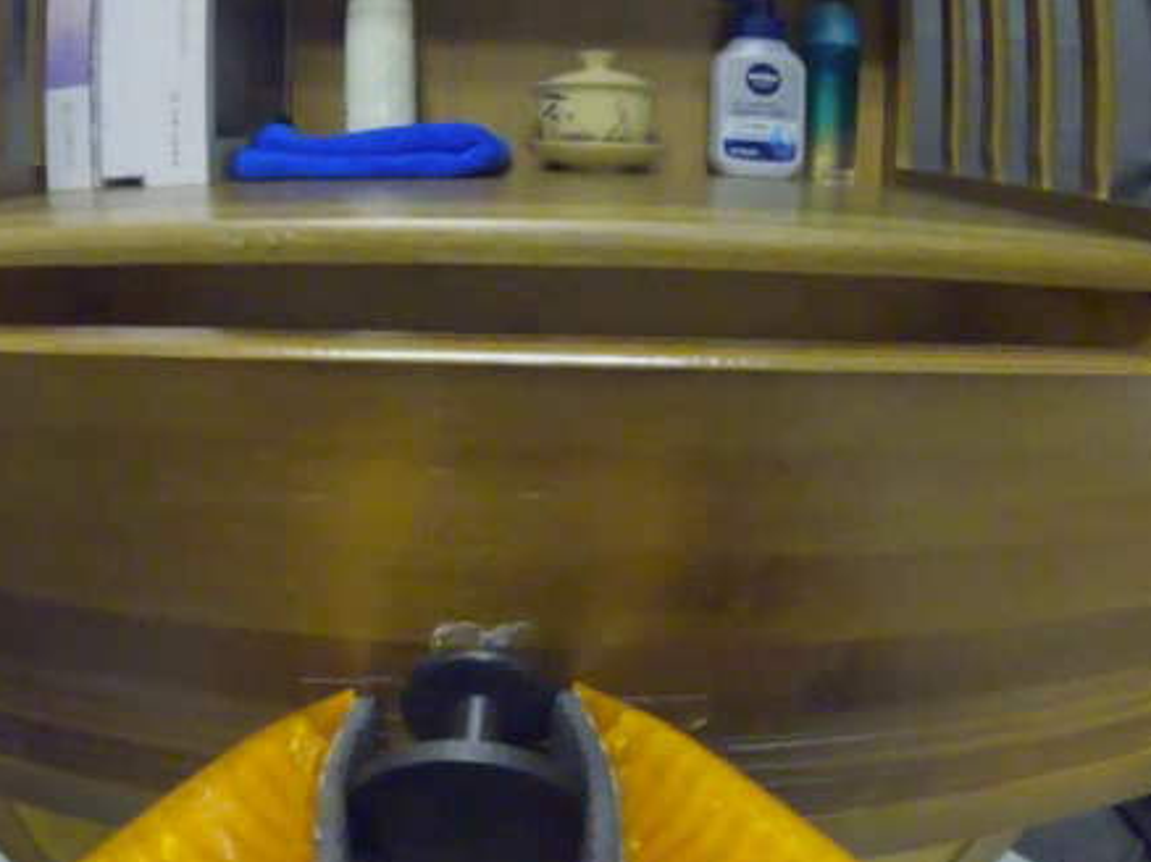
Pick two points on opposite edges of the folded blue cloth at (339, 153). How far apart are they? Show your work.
Actual size ≈ 14.7 cm
Edge pixels: (232, 155), (510, 150)
Size in pixels = √((510 - 232)² + (155 - 150)²) = 278 px
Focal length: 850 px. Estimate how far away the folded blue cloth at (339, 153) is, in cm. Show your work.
Distance from the camera = focal length × actual size / size in pixels = 850 × 14.7 / 278 = 44.9 cm
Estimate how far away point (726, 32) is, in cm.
51.9
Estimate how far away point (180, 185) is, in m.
0.40
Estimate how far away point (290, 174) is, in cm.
42.3
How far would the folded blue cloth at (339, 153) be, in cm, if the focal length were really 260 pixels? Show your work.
Distance from the camera = focal length × actual size / size in pixels = 260 × 14.7 / 278 = 13.7 cm
